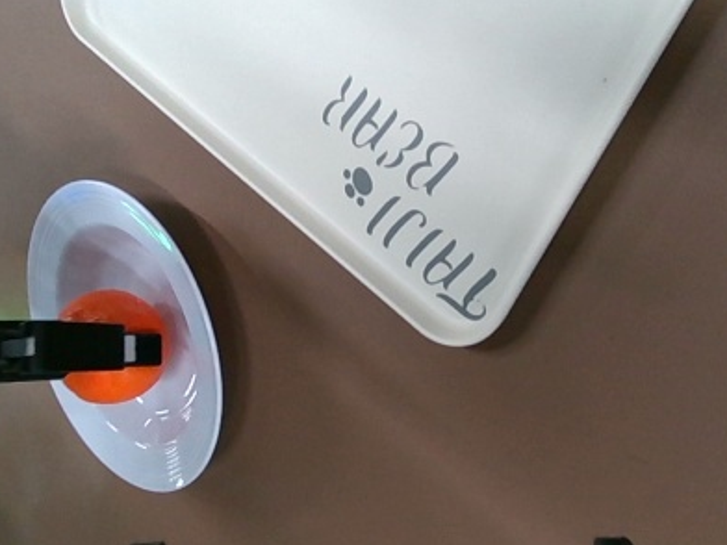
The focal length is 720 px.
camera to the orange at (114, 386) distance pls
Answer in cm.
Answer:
47.9 cm.
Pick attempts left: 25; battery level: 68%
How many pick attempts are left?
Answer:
25 pick attempts
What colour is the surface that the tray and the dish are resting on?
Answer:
The surface is brown.
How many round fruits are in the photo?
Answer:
One
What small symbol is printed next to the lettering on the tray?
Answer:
A small paw print is printed next to the lettering.
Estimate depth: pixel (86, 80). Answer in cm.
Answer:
Its depth is about 52.0 cm.
